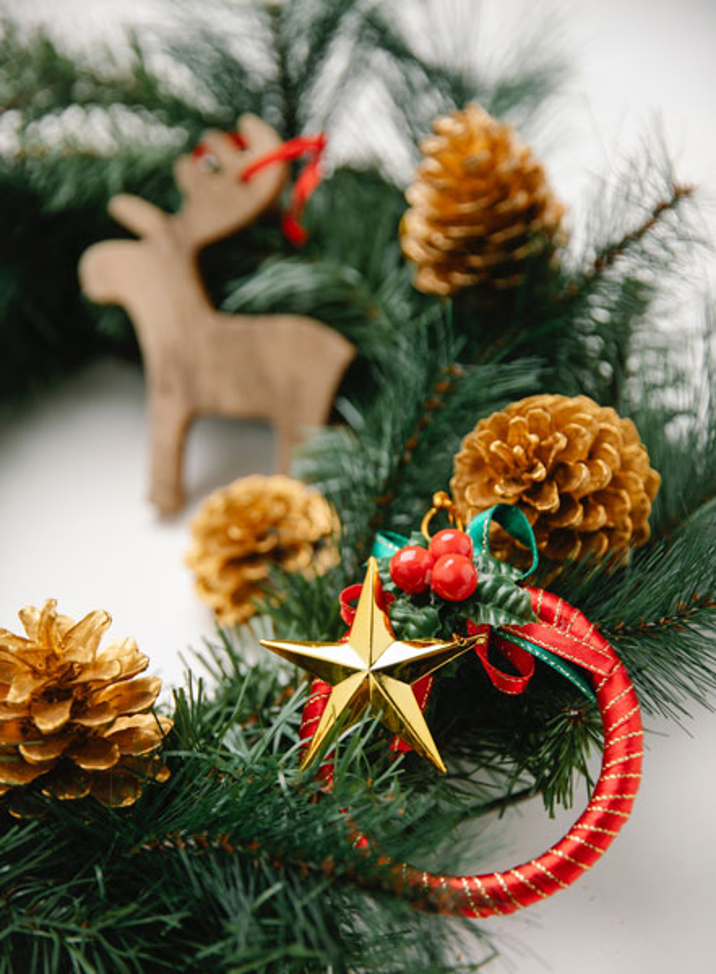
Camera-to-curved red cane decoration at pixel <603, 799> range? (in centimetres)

The distance from the camera to the curved red cane decoration at pixel <603, 799> is 26.2cm.

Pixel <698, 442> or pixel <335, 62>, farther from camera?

Between pixel <698, 442> and pixel <335, 62>, the one lying at greater depth is pixel <335, 62>.

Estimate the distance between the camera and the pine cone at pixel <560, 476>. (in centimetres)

In camera coordinates, the pine cone at pixel <560, 476> has a depth of 28.2cm.

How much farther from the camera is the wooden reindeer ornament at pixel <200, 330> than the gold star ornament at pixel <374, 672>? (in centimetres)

The range offset of the wooden reindeer ornament at pixel <200, 330> beyond the gold star ornament at pixel <374, 672> is 12.6cm.

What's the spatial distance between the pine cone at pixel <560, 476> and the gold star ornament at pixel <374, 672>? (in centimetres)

The segment joining the pine cone at pixel <560, 476> and the gold star ornament at pixel <374, 672> has a length of 6.0cm.

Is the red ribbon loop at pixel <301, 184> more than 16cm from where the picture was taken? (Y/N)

Y

